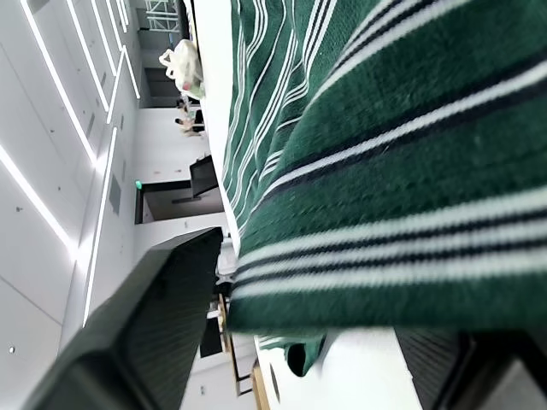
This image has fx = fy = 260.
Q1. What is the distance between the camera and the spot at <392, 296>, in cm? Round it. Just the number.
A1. 6

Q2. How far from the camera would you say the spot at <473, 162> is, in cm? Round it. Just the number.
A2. 6

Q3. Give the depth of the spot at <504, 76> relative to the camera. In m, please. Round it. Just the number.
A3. 0.06

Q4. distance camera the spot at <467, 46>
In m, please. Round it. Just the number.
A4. 0.06

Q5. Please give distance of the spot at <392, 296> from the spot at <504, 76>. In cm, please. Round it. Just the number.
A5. 6

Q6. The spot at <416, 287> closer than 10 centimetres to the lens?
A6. Yes

